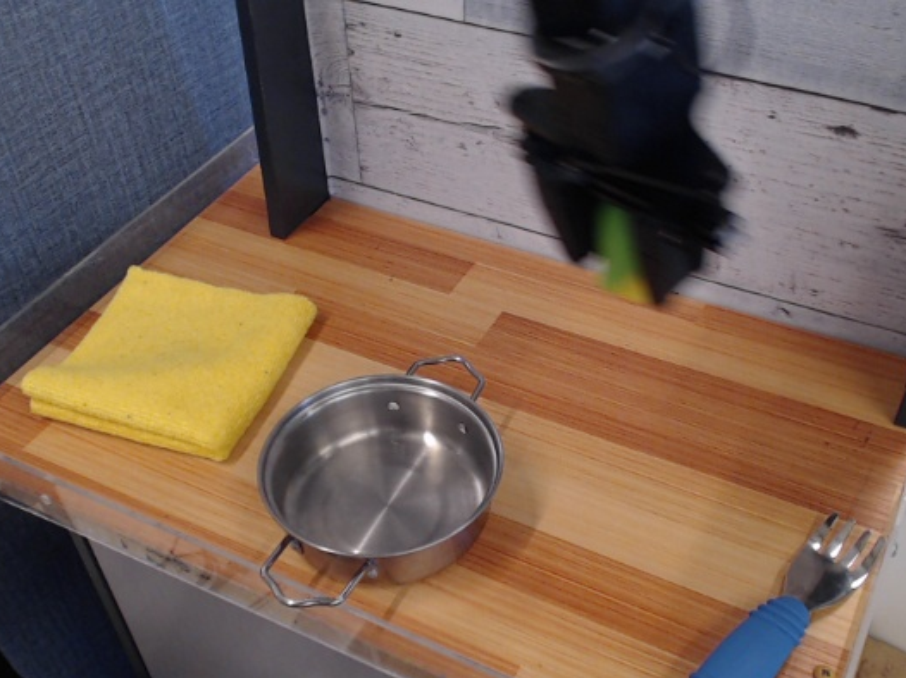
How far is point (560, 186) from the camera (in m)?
0.403
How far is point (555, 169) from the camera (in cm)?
40.0
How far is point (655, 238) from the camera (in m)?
0.374
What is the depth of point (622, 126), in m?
0.355
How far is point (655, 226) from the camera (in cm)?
36.8
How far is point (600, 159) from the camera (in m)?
0.370
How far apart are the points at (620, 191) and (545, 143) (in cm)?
3.8
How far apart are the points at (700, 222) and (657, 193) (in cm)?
2.3
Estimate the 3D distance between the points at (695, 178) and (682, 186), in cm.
0.5
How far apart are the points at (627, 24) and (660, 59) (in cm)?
2.4
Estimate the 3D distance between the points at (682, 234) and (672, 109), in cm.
4.4
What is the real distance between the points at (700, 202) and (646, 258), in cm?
3.0
